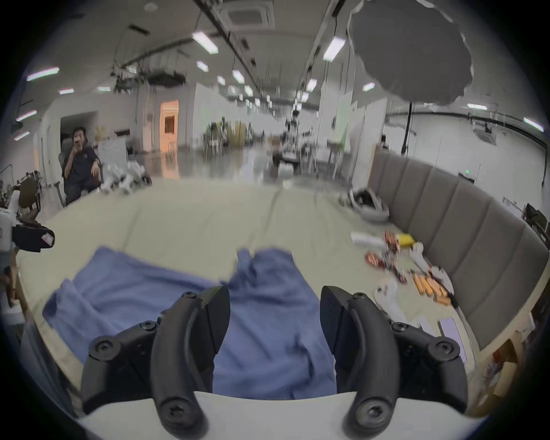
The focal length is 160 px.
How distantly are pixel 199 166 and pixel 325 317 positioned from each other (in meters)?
4.39

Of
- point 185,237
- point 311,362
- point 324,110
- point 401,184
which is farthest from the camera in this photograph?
point 324,110

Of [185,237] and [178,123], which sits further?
[178,123]

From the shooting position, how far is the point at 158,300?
0.25 meters

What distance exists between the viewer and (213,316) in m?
0.07

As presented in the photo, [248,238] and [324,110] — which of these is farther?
[324,110]

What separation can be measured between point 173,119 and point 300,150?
5766 millimetres

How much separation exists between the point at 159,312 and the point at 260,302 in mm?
210

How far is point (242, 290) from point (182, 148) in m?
7.53

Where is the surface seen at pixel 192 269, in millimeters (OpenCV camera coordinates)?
(-198, 119, 348)

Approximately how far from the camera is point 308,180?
3.33 metres

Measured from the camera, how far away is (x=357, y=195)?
842 millimetres

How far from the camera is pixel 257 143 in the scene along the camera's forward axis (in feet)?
20.83

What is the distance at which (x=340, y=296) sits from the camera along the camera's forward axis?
0.07 metres

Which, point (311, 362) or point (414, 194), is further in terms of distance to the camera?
point (414, 194)

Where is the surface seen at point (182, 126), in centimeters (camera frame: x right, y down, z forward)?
(-395.5, -398.9, 546.6)

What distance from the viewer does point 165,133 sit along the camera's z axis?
546.0 cm

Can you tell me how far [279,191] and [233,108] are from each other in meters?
6.87

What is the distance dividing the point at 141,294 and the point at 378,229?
85.0 centimetres

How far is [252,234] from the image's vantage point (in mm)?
516

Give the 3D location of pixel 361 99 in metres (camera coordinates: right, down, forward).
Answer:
(3.455, -4.800, 4.710)

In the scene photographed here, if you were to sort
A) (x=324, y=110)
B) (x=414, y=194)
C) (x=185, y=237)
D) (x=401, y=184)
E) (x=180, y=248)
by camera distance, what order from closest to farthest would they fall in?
1. (x=180, y=248)
2. (x=185, y=237)
3. (x=414, y=194)
4. (x=401, y=184)
5. (x=324, y=110)

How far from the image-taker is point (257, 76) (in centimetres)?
519.5
